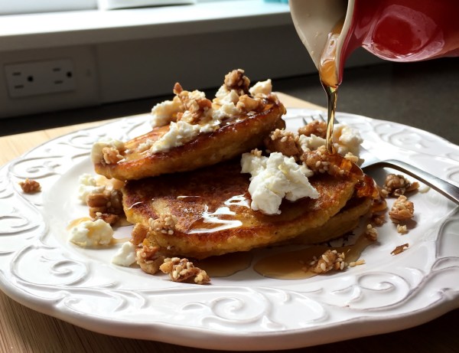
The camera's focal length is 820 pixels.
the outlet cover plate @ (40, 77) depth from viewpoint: 1.3 metres
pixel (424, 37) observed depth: 0.6 metres
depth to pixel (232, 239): 0.6 metres
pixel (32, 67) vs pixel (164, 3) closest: pixel (32, 67)
